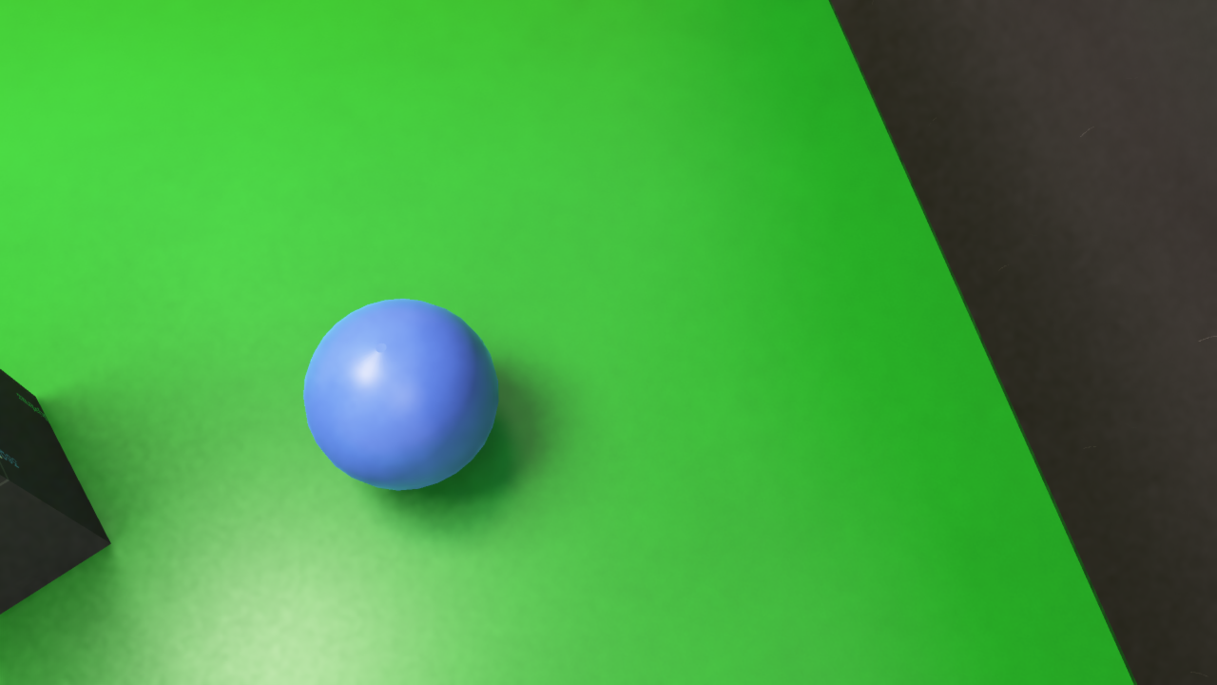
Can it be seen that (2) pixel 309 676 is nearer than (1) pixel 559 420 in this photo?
Yes

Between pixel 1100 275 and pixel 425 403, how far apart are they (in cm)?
32.7

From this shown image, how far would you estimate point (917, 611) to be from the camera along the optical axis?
27.3cm

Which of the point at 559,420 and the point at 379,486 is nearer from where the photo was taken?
the point at 379,486

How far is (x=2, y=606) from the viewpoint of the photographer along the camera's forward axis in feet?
0.904

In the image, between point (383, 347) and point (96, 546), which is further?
point (96, 546)

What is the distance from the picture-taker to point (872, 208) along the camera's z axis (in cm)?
34.4

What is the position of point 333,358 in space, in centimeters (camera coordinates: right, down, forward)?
(-7.6, 0.4, 25.8)

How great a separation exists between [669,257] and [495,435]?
0.091 m

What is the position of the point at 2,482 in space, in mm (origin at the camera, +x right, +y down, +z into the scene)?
(-156, 36, 239)

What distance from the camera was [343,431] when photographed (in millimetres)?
255

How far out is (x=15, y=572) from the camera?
26.8 cm

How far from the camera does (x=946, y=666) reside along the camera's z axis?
0.265 metres

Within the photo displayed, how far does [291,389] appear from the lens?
1.027ft

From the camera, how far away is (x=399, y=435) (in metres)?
0.253

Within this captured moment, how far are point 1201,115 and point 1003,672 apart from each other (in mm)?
225

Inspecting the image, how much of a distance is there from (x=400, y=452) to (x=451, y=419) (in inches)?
0.64

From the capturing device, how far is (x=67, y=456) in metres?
0.303

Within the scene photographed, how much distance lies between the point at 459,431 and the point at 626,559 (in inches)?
2.58

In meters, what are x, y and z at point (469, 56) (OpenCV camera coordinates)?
(-0.058, -0.119, 0.387)

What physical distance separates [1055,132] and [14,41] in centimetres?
46.8
